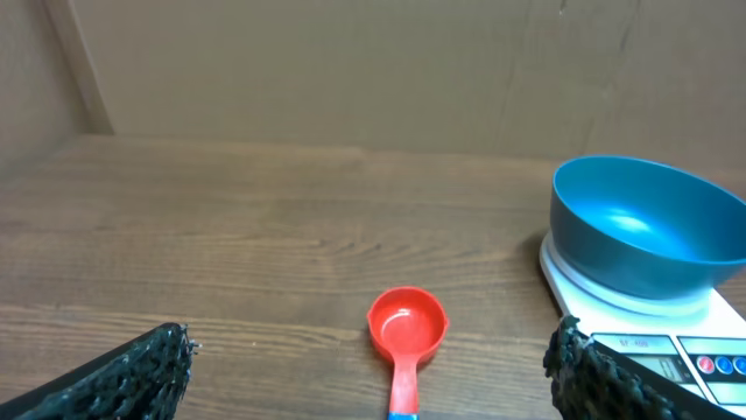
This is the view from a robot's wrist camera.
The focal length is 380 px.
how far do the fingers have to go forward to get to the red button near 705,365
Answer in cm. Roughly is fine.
14

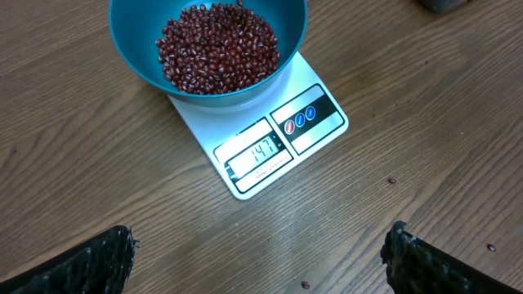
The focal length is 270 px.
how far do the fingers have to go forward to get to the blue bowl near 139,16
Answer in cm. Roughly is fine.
21

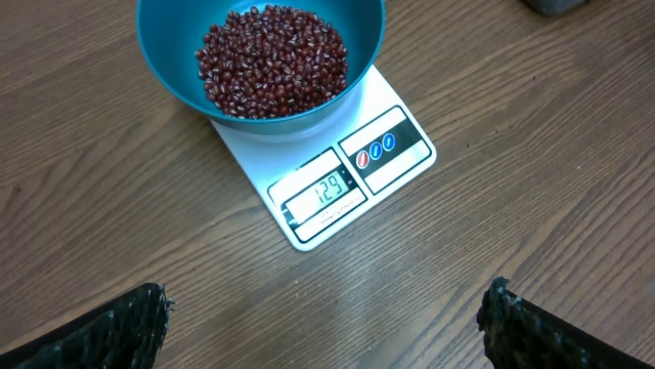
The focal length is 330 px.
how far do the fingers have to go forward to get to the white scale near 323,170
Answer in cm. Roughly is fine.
19

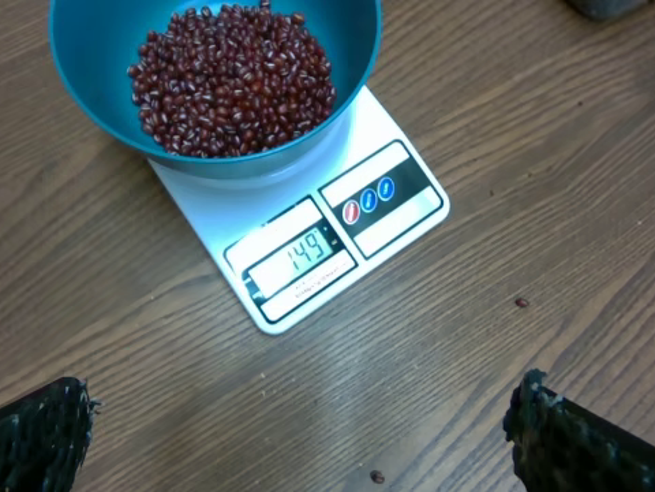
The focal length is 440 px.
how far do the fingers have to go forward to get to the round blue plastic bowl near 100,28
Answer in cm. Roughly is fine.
21

